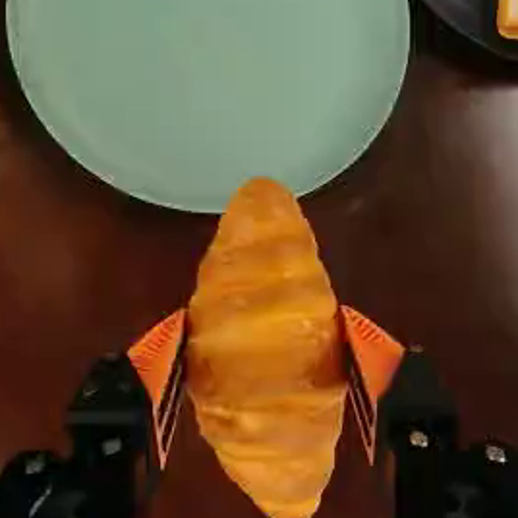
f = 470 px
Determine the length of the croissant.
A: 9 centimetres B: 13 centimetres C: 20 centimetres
B
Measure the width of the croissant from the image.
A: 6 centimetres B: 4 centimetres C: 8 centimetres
A
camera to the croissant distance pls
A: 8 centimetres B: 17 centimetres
B
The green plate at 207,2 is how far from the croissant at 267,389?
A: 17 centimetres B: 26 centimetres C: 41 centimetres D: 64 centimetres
B
